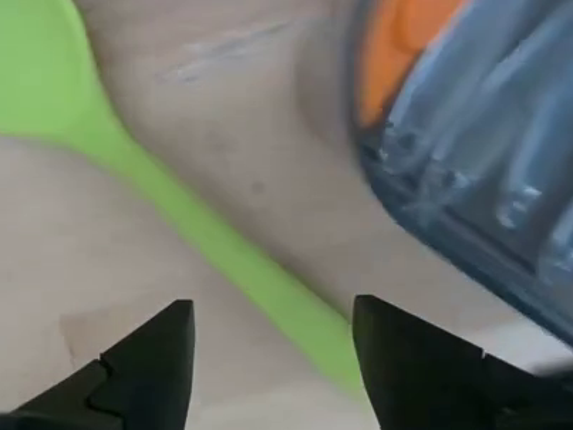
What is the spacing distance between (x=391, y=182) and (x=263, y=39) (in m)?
0.058

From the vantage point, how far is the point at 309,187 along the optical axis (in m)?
0.148

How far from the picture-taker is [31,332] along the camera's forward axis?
0.152m

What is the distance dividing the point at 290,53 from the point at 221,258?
66 millimetres

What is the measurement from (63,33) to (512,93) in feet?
0.423

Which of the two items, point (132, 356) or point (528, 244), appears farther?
point (528, 244)

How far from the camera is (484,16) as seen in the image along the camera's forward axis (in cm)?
13.3

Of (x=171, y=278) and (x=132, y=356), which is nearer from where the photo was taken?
(x=132, y=356)

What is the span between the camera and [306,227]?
0.151 m

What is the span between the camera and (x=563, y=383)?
17.4 centimetres

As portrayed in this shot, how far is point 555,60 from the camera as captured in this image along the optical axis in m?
0.142

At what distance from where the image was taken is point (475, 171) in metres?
0.149

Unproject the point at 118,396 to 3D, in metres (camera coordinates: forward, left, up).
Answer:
(0.059, 0.023, -0.025)

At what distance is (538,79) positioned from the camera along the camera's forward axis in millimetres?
143

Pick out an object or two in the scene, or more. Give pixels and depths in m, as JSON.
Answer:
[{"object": "green silicone spatula", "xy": [53, 100], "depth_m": 0.126}]

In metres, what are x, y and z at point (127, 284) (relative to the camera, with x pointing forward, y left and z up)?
(0.150, 0.054, -0.023)

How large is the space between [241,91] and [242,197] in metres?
0.032

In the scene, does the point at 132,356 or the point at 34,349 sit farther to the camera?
the point at 34,349
